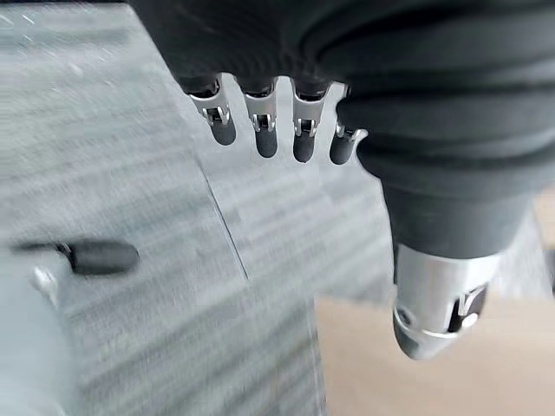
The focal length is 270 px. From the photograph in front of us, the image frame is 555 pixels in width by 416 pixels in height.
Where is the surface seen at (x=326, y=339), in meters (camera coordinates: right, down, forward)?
(0.098, 0.272, 0.634)

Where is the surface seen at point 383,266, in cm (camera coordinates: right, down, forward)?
(36.6, 16.2, 100.4)

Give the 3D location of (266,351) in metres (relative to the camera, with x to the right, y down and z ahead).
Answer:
(-0.045, 0.328, 0.690)

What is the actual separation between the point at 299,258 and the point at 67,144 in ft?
1.89

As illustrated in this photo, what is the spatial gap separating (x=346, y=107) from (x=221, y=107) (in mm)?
99

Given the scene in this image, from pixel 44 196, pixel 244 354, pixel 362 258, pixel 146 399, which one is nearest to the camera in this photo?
pixel 44 196

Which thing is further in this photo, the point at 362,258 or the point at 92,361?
the point at 362,258

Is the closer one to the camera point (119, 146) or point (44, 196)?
point (44, 196)

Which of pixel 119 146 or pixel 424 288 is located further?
pixel 119 146

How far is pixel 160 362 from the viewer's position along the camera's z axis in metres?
0.55

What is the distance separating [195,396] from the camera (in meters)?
0.58

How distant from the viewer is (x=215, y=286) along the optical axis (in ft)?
2.06

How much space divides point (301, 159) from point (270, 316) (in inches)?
23.19

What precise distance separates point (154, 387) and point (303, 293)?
409mm

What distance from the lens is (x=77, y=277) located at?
1.596 ft

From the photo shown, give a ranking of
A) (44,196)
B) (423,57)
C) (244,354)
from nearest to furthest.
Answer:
(423,57), (44,196), (244,354)

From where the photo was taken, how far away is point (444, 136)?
0.05 meters

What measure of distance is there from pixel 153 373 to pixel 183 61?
621mm

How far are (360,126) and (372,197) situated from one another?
0.99m

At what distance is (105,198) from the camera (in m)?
0.52

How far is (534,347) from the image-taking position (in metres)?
0.34

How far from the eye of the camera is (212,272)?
24.62 inches

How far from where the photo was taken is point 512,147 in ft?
0.16
